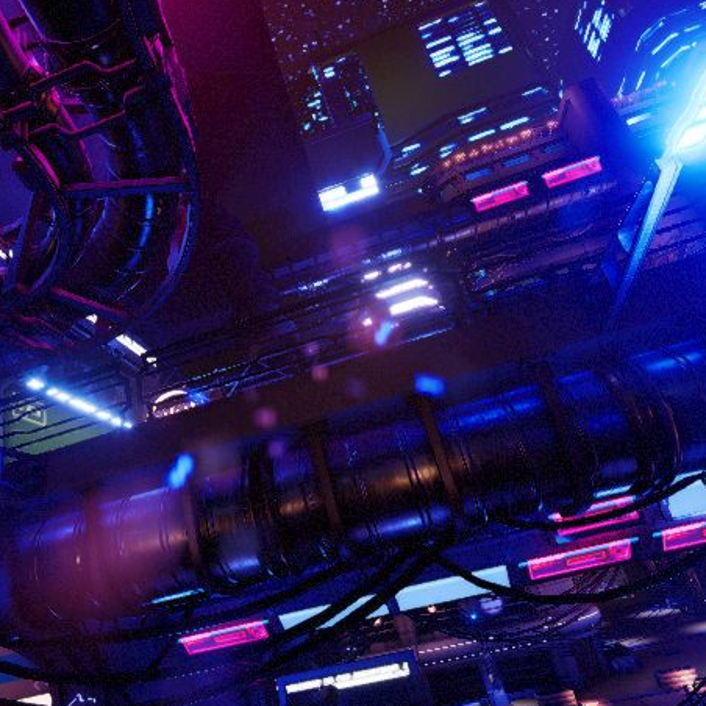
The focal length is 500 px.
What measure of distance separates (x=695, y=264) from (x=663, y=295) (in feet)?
1.87

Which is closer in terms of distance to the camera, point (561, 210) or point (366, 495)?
point (366, 495)

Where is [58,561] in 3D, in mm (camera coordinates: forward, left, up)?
(6678, 4329, -3072)

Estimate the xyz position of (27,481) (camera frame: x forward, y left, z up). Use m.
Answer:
(6.71, 4.79, -1.90)

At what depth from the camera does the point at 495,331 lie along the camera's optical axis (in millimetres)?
6799

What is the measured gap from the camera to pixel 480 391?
7.73 m

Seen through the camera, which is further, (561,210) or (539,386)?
(561,210)

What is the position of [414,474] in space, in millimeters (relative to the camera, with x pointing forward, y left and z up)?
(6529, -774, -1601)

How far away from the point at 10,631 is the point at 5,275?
22.6 feet

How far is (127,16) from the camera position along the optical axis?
19.0 ft

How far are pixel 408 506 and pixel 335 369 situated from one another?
2.07 metres

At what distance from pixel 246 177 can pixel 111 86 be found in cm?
7309

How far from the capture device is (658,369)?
6.75 m

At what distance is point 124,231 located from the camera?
9454mm

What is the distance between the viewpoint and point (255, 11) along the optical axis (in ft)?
191

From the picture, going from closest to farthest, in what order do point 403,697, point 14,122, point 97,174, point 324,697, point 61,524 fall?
point 14,122 < point 61,524 < point 403,697 < point 97,174 < point 324,697

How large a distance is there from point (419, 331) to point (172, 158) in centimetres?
2212

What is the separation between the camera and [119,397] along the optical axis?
88.5ft

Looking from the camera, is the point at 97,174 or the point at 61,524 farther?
the point at 97,174

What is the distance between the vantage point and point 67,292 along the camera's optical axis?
978 cm

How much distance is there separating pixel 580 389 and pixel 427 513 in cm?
252

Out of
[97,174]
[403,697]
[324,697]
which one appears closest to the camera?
[403,697]

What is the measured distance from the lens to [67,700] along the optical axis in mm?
19084
